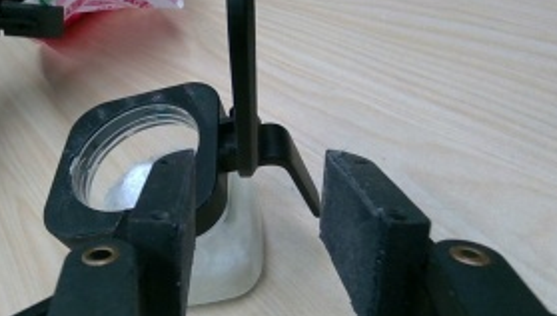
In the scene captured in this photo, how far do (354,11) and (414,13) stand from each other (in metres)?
0.043

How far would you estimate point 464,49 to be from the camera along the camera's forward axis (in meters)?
0.288

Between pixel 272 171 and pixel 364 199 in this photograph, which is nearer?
pixel 364 199

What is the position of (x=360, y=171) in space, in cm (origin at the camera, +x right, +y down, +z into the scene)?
(1.7, 0.3, 9.6)

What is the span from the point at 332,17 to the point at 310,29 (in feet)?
0.065

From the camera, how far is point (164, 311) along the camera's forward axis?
0.245 feet

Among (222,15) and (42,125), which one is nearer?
(42,125)

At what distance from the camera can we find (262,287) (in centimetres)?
21.5

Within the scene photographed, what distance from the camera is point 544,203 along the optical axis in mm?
217

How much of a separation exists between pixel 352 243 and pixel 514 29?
25.9 centimetres

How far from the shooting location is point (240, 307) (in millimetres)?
210

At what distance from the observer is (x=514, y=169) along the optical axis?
23.0 centimetres

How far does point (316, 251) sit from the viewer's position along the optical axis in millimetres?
221

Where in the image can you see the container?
[140,159]

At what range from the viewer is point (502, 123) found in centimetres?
24.8

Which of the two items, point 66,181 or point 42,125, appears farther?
point 42,125

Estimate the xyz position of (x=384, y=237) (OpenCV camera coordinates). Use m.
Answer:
(0.018, 0.014, 0.077)

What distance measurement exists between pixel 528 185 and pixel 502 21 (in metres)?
0.127
